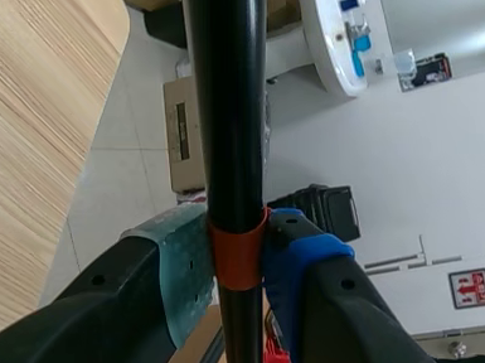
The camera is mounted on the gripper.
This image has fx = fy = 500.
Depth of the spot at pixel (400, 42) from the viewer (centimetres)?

211.3 cm

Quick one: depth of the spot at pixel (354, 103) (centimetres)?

220.1 cm

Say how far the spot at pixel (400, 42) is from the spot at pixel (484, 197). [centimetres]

75.5 cm

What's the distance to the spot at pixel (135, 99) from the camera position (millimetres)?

1833 mm

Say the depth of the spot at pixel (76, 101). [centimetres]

44.8 cm

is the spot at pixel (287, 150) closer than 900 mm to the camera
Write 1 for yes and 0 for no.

0

